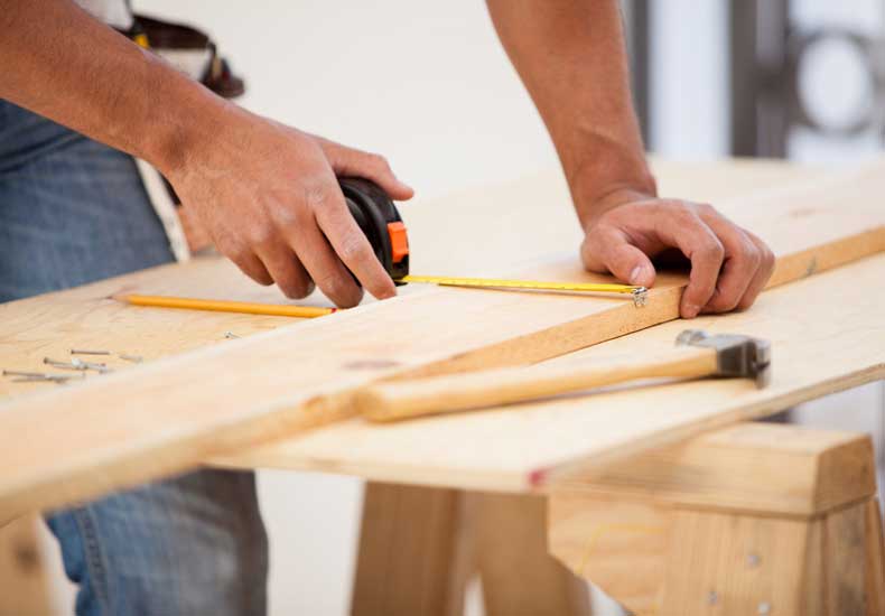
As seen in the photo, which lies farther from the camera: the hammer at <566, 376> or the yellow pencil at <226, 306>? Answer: yellow pencil
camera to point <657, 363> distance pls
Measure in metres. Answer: 1.22
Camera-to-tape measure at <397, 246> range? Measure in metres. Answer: 1.45
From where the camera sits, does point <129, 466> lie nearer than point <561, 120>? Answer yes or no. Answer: yes
